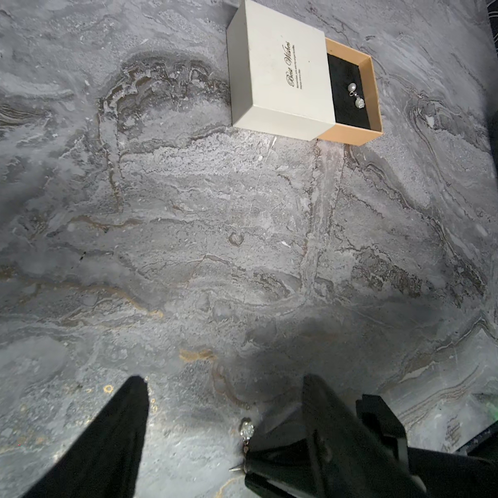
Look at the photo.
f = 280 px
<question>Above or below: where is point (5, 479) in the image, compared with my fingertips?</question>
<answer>Point (5, 479) appears below the fingertips in the image.</answer>
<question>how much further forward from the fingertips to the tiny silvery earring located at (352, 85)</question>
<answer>About 27.1 cm.</answer>
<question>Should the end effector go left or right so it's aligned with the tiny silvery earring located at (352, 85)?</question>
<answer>It's right for the tiny silvery earring located at (352, 85).</answer>
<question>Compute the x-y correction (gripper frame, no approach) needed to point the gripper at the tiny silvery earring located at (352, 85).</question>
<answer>The sideways and vertical offset from the gripper's axis to the tiny silvery earring located at (352, 85) is 13.6 cm right and 8.8 cm up.</answer>
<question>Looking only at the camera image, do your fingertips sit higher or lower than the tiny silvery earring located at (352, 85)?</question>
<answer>In the camera image, the fingertips appear lower than the tiny silvery earring located at (352, 85).</answer>
